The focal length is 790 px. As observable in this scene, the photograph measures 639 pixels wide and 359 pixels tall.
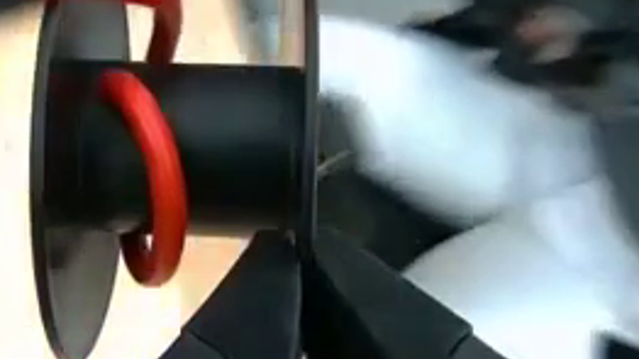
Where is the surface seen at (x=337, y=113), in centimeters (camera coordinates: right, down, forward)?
(1.0, -4.2, 50.8)

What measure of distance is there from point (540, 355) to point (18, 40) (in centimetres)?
58.8

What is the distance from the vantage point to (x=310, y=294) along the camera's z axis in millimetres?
88

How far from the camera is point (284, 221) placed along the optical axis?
0.391ft

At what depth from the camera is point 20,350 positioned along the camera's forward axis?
335mm

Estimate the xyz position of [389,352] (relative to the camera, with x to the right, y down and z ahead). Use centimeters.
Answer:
(0.6, 1.5, 7.1)

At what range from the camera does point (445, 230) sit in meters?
0.943

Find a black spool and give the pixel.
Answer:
(213, 147)

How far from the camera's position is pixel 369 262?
0.093 meters

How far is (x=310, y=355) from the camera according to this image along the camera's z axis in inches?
3.61

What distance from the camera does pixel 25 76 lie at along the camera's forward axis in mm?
401

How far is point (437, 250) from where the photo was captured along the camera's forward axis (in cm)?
91.5

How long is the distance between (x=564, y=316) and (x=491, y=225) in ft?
0.424
